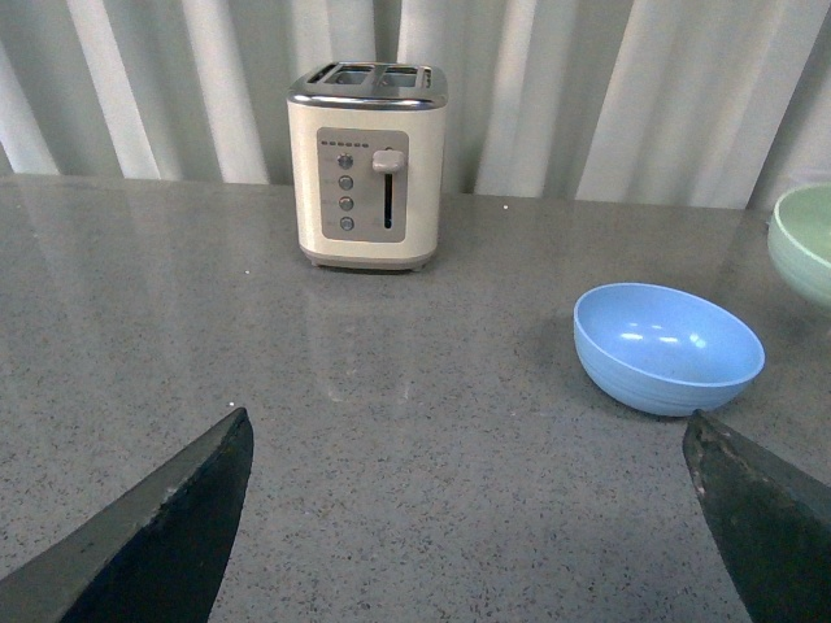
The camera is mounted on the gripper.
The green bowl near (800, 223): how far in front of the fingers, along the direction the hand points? 31.3 cm.
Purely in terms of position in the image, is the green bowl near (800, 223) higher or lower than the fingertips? Higher.
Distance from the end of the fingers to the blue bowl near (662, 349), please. 37.9 cm.
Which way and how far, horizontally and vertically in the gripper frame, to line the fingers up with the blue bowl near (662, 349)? 19.6 cm to the right, 16.6 cm down.
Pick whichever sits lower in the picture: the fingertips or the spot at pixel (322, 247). The fingertips.
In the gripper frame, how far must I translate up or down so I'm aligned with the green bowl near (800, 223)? 6.9 cm down.
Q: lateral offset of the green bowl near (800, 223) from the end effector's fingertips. 29.8 cm to the right.
